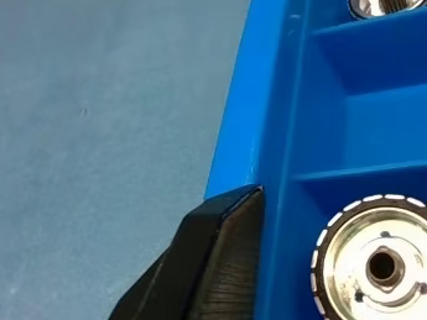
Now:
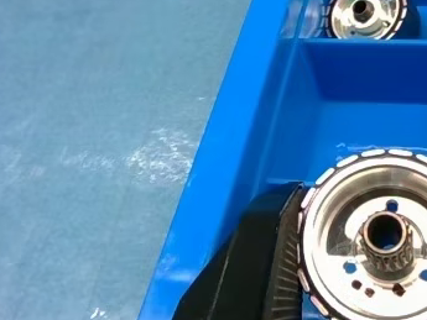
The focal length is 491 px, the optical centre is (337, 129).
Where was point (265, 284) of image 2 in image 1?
on the gripper
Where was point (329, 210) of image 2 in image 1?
moved
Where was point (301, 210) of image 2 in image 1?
on the gripper
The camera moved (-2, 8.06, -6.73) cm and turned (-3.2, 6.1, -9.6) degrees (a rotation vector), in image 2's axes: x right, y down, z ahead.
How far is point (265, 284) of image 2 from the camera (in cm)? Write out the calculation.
Match in image 1: it moves with the camera, so can't triangulate
Depth by eye ≈ 7.0 cm
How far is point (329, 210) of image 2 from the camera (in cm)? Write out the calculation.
Match in image 1: it moved, so can't triangulate
Depth by eye ≈ 10.1 cm
